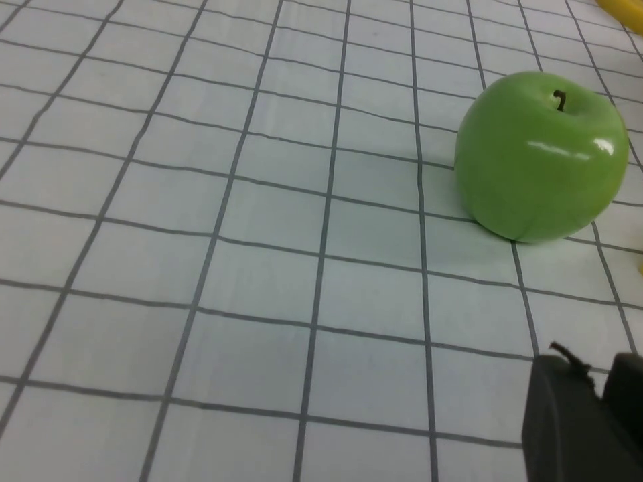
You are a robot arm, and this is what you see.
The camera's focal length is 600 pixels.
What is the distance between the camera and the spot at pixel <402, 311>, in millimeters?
approximately 261 mm
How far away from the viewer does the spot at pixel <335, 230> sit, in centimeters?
approximately 29 cm
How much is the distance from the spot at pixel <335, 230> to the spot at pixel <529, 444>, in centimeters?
approximately 18 cm
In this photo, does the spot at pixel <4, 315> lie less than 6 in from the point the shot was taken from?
no
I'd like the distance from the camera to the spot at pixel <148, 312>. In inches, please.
approximately 9 in
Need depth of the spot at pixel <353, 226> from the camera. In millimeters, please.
approximately 292 mm
